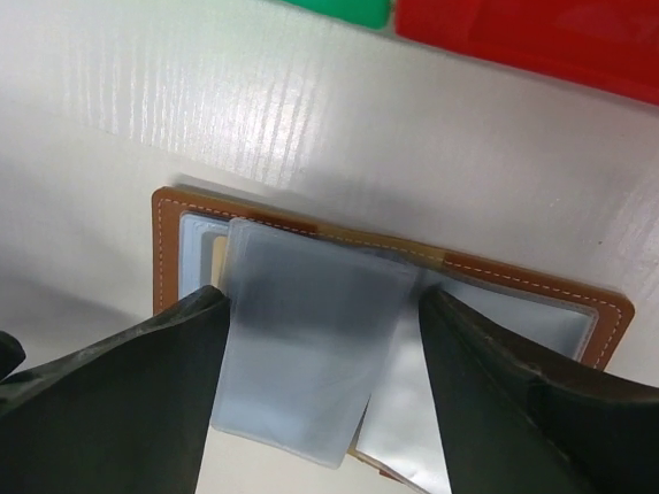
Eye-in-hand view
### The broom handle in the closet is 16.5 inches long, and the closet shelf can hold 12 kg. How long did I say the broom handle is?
16.5 inches

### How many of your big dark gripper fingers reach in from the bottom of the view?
Two

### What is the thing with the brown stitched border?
It's an open card holder with clear plastic sleeves.

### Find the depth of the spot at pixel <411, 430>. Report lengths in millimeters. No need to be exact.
It's roughly 179 mm from the lens.

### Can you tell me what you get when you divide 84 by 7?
12

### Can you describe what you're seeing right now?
My two dark gripper fingers are over an open brown card holder with clear plastic sleeves on a pale surface, with something green and something red at the top edge.

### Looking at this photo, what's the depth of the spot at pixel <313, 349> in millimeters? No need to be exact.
Maybe 164 mm.

